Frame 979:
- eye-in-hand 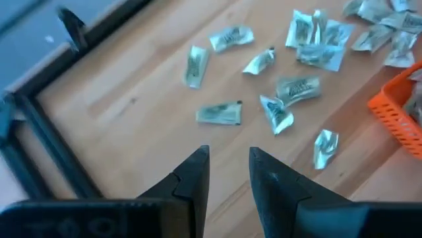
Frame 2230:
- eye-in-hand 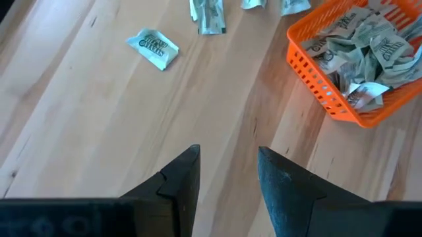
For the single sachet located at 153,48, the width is 4 cm.
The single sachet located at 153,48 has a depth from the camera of 25 cm.
